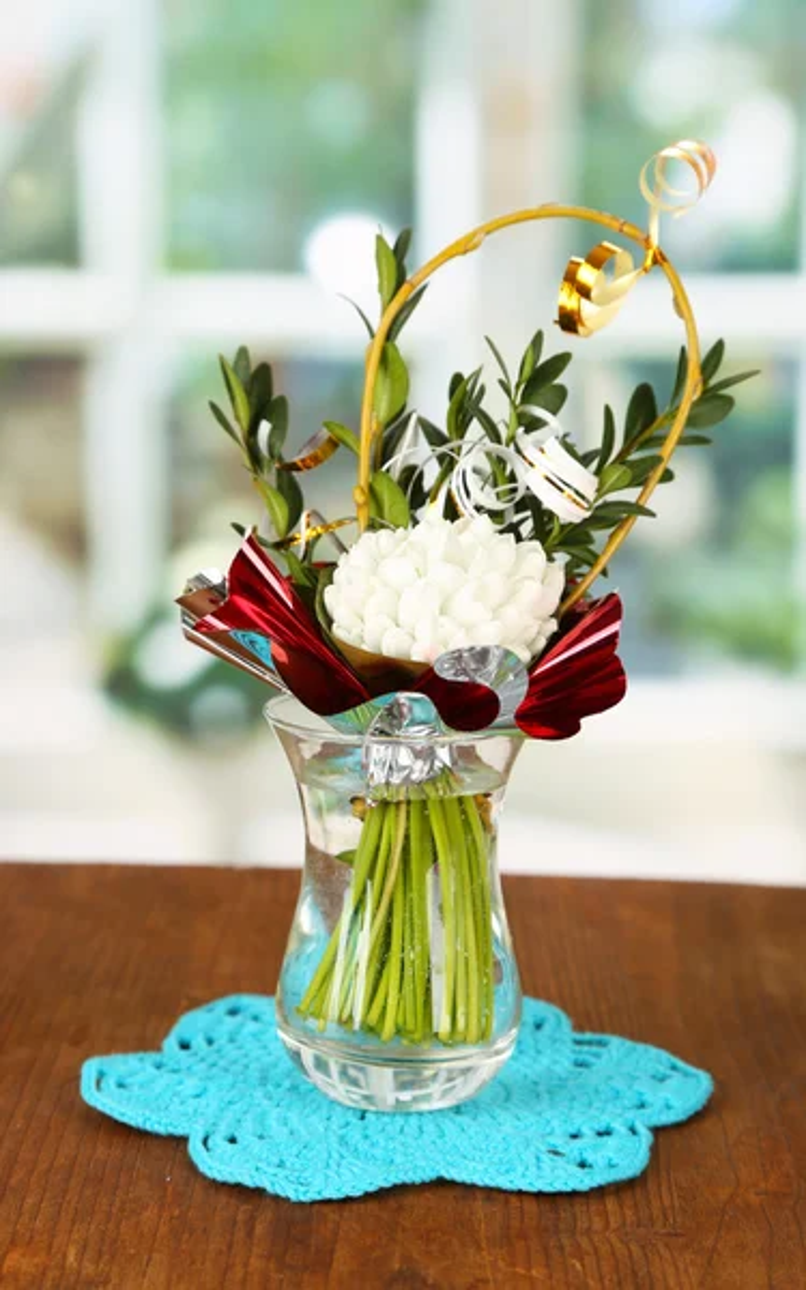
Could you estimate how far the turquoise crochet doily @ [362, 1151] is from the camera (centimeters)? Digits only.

63.3

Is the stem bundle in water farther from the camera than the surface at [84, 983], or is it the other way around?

surface at [84, 983]

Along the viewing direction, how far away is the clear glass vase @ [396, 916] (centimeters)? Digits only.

62.4

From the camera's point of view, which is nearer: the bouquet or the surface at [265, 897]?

bouquet

